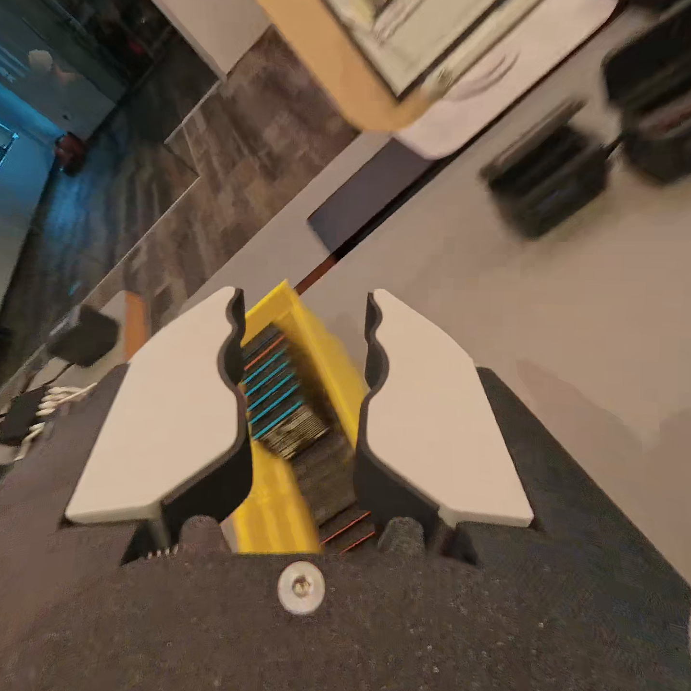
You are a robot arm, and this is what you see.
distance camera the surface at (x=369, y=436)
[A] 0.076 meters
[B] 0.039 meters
A
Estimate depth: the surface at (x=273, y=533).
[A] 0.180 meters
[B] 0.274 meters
B
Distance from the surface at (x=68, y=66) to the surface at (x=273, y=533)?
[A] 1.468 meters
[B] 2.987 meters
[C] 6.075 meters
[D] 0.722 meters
C
